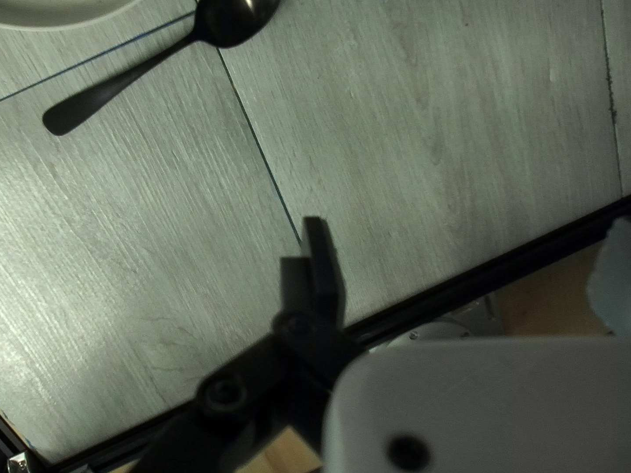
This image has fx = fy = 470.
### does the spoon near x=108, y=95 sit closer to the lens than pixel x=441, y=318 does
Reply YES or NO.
YES

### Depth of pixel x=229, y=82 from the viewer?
35.4 cm from the camera.

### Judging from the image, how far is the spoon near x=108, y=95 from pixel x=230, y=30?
Somewhere around 10.1 cm.

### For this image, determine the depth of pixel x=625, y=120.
Estimated at 46.3 cm.

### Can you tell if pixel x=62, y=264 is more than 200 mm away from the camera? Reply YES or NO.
YES

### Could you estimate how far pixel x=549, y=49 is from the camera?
I'd estimate 41.6 cm.

